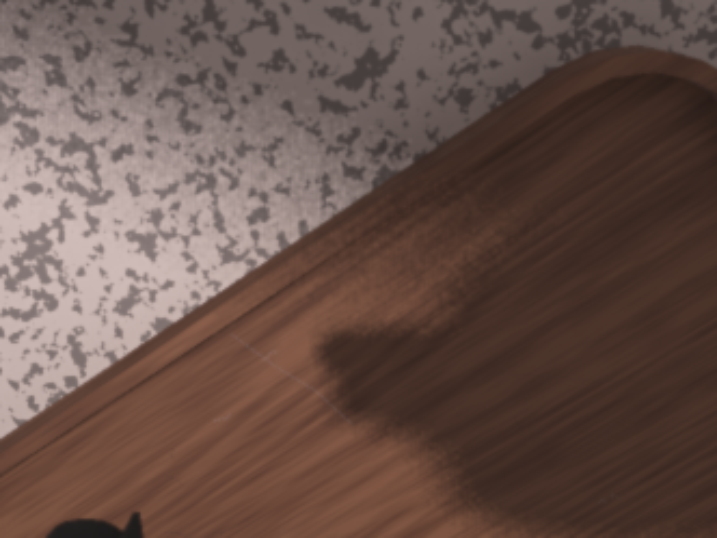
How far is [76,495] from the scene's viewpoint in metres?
0.17

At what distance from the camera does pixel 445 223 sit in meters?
0.14

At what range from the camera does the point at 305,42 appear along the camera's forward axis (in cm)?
13.1

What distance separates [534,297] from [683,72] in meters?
0.05

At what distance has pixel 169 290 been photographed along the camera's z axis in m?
0.15

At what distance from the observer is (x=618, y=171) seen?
0.13 meters

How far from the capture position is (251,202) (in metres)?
0.14

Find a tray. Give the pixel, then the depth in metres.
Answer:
(482,428), 0.154 metres

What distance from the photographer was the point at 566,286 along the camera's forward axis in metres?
0.14

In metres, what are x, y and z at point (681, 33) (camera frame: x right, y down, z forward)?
(0.057, -0.041, 0.126)

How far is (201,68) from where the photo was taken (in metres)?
0.13

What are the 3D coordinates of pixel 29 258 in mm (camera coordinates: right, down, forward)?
(-61, -2, 149)

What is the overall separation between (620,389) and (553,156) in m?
0.05
